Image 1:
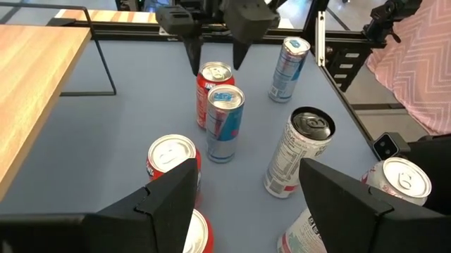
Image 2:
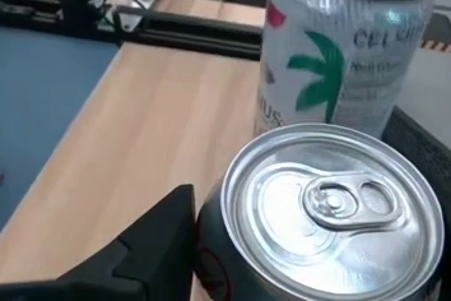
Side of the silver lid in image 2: right.
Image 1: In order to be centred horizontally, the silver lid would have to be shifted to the left.
